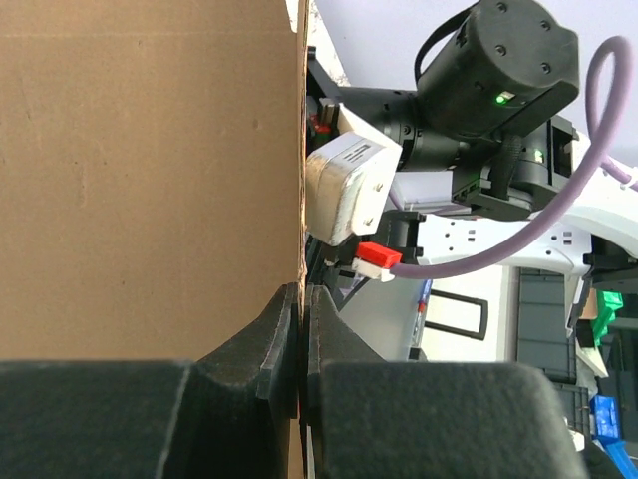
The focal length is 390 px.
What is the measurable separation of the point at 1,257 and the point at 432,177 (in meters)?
0.793

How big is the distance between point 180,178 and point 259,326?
3.95 inches

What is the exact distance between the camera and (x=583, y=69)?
58.4 cm

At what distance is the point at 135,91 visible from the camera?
0.173m

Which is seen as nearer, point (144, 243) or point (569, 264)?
point (144, 243)

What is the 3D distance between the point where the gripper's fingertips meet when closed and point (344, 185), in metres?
0.052

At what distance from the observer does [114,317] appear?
177 millimetres

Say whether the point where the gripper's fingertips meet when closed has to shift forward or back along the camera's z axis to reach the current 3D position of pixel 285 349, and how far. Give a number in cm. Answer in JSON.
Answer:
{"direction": "back", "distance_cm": 5.8}

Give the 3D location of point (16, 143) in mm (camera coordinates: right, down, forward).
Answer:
(-139, -46, 175)

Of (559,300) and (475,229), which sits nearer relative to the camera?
(475,229)

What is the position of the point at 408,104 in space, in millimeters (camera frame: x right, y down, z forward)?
(56, -92, 256)

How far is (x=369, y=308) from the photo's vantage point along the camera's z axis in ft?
2.439

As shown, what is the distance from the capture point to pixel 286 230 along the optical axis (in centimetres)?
17.0

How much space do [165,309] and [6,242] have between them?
8.0cm

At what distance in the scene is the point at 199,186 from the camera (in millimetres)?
173

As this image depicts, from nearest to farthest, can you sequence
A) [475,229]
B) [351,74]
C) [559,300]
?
[475,229], [351,74], [559,300]

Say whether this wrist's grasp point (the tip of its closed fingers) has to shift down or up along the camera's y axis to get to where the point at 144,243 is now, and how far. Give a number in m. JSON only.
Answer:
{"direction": "up", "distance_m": 0.019}

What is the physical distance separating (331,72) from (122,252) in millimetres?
538

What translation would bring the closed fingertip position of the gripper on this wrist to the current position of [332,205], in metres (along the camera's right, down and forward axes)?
(0.011, -0.037, 0.029)

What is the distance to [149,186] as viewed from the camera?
174 mm

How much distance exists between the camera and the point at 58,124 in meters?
0.174

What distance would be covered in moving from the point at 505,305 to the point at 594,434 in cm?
78.2

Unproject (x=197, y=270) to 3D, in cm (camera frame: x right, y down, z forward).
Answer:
(-5.5, 1.2, 17.3)

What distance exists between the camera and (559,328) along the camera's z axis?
220.9 centimetres

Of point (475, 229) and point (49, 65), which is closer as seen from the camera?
point (49, 65)

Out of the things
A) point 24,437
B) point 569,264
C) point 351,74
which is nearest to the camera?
point 24,437

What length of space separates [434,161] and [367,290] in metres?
0.481
